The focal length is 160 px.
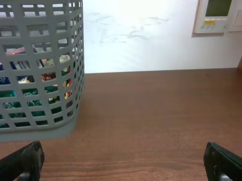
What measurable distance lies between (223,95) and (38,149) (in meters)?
0.51

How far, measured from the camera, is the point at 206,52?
61.2cm

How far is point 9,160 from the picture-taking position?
0.232ft

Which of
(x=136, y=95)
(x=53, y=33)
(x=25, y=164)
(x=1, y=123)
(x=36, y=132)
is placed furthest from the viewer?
(x=136, y=95)

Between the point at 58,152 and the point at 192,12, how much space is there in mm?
567

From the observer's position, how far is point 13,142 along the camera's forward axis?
12.73 inches

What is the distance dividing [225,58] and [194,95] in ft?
0.96

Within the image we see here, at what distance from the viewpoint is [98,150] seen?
305 millimetres

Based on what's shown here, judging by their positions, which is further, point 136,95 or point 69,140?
point 136,95

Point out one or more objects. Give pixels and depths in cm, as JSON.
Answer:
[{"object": "container", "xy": [73, 60], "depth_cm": 28.1}, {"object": "small wall panel", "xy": [216, 14], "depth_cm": 54.1}, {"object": "white wall", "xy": [135, 40], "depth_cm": 57.1}]

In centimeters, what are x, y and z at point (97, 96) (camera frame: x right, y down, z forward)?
(-6.8, 1.8, 47.1)

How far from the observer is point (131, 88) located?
0.51m

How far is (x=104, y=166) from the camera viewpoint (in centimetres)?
27.7

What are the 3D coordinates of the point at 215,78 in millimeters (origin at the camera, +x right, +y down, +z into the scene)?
(337, -44, 572)

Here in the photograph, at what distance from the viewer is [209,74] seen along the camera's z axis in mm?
603

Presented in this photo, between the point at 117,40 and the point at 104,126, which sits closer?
the point at 104,126

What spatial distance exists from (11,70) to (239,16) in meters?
0.69

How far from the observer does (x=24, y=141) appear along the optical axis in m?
0.32
